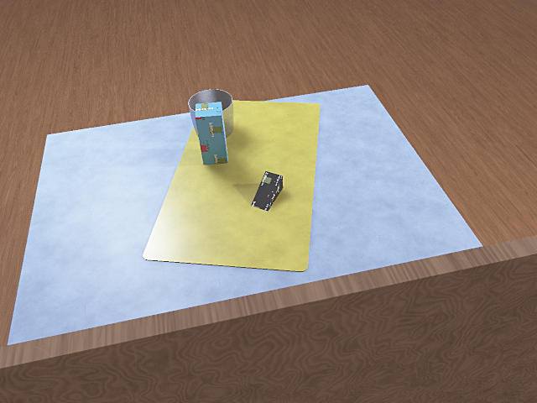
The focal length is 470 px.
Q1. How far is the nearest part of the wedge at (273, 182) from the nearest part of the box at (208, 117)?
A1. 13.0 cm

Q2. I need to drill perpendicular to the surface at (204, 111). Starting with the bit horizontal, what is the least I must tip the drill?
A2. 90 deg

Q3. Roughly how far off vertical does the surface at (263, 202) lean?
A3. 65 deg

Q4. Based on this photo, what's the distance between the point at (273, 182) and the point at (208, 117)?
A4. 22.3 cm

